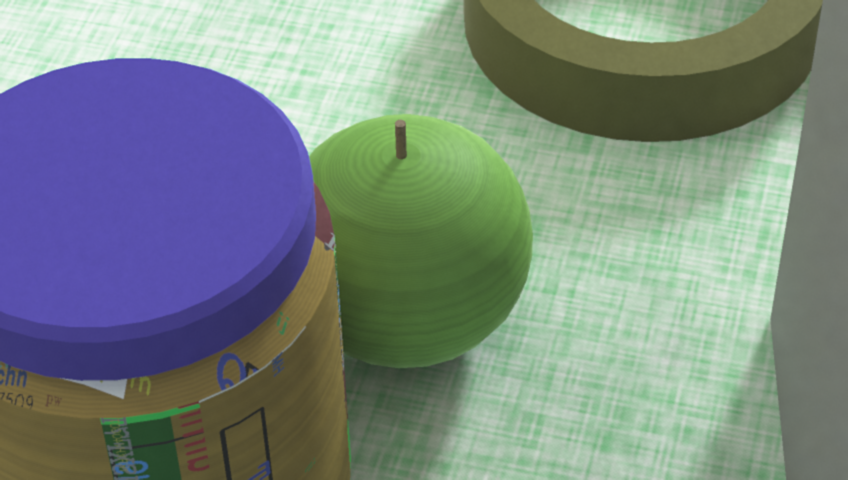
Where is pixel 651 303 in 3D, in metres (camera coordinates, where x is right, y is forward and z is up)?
(0.057, 0.498, -0.016)

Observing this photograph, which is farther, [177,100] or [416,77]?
[416,77]

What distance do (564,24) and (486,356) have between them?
0.334 ft

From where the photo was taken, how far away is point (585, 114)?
0.535 metres

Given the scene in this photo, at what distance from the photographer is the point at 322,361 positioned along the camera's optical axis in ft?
1.327

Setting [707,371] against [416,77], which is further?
[416,77]

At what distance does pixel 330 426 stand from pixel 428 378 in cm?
6.4

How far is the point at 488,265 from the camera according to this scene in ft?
1.483

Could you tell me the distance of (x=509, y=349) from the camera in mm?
488

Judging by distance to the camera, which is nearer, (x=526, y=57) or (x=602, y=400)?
(x=602, y=400)

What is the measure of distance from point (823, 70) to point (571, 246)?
4.41 inches

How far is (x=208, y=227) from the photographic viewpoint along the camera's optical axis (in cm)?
38.0

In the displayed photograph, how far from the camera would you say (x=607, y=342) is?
1.604 feet

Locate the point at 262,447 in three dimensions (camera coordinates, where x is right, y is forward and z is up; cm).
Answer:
(-3.2, 39.8, -4.2)

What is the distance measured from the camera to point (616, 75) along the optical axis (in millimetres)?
522

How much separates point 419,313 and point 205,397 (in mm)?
85

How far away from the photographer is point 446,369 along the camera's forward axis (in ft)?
1.588

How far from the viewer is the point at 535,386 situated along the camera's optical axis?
1.574 feet

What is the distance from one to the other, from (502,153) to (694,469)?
0.114 meters

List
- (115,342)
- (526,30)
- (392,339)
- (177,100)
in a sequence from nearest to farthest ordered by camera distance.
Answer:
(115,342), (177,100), (392,339), (526,30)

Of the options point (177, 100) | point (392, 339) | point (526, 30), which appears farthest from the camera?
point (526, 30)

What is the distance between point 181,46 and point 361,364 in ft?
0.430

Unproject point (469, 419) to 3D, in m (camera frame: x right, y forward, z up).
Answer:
(0.011, 0.473, -0.043)
